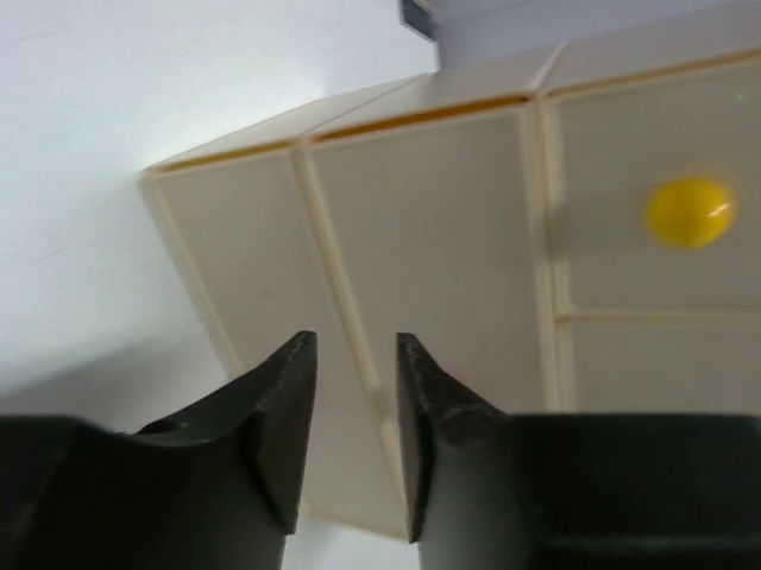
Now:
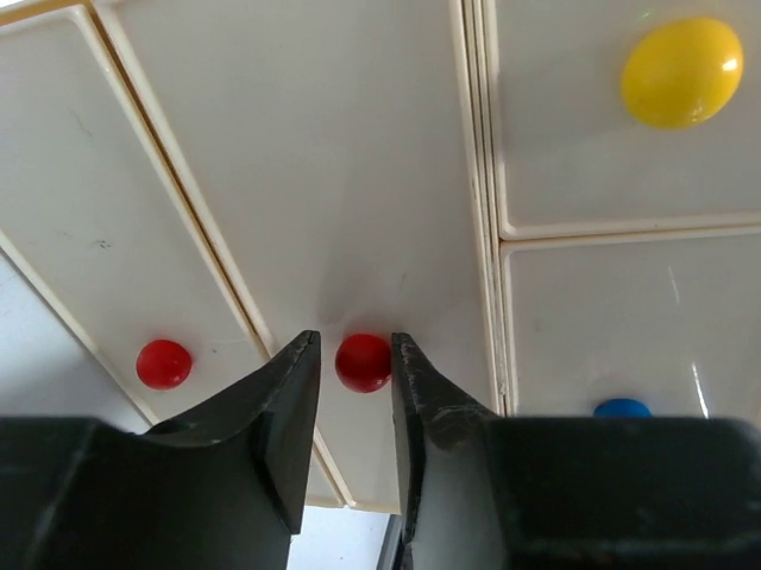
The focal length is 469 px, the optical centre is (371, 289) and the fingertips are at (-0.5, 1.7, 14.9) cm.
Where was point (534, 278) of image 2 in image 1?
[588, 348]
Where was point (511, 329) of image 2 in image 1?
[572, 389]
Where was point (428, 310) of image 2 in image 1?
[501, 371]
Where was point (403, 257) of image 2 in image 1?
[485, 327]
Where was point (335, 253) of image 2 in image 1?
[435, 323]
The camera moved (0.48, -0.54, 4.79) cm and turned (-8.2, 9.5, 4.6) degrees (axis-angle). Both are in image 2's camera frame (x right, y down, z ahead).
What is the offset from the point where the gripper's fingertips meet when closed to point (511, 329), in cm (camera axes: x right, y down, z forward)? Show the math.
In image 1: (572, 389)
Lens distortion: small
Without the rotation = (572, 389) rotated by (8.2, -9.5, -4.6) degrees = (487, 305)
Parallax in x = 487 - 511 = -24 px
Pixels from centre = 487 - 371 = 116 px
Depth = (focal length · move right - pixels from centre · move ahead) / parallax = (469 · 0.48 - 116 · 4.79) / (-24) = (225.12 - 555.64) / (-24) = -330.52 / (-24) = 13.8 cm
Right of the camera = (x - centre x) · depth / focal length = (511 - 371) · 13.8 / 469 = 4.1 cm
Down from the camera = (y - centre y) · depth / focal length = (329 - 289) · 13.8 / 469 = 1.2 cm
Offset = (right, down, depth) - fingertips = (4.1, 1.2, 13.8) - (-0.5, 1.7, 14.9) = (4.6, -0.5, -1.1) cm
Is that point where the fingertips would close? maybe
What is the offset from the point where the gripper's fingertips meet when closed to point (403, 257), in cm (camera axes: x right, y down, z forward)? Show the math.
In image 1: (485, 327)
Lens distortion: small
Without the rotation = (485, 327) rotated by (8.2, -9.5, -4.6) degrees = (405, 254)
Parallax in y = 254 - 257 = -3 px, too small to triangulate
Estimated depth ≈ 13.0 cm
Right of the camera = (x - centre x) · depth / focal length = (403 - 371) · 13.0 / 469 = 0.9 cm
Down from the camera = (y - centre y) · depth / focal length = (257 - 289) · 13.0 / 469 = -0.9 cm
Offset = (right, down, depth) - fingertips = (0.9, -0.9, 13.0) - (-0.5, 1.7, 14.9) = (1.4, -2.6, -1.9) cm
Is that point where the fingertips would close? no
